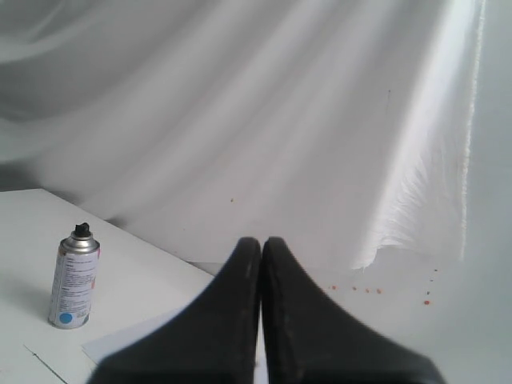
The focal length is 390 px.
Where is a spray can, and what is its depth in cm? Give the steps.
Location: (73, 281)
Opposite edges: (66, 328), (84, 222)
Size in pixels = √((84 - 66)² + (328 - 222)²) = 108 px
Real size ≈ 17.1 cm
Depth = focal length · real size / size in pixels = 390 · 17.1 / 108 = 61.8 cm
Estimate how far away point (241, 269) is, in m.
0.094
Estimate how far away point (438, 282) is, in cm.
65.9
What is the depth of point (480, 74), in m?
0.587
